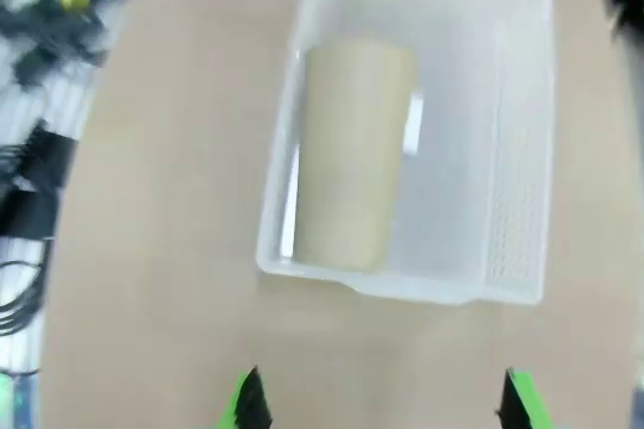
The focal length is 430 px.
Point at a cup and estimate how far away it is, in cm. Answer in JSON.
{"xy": [352, 156], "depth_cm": 27.6}
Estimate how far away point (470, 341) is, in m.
0.375
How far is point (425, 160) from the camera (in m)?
0.386
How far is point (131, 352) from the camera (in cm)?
29.9
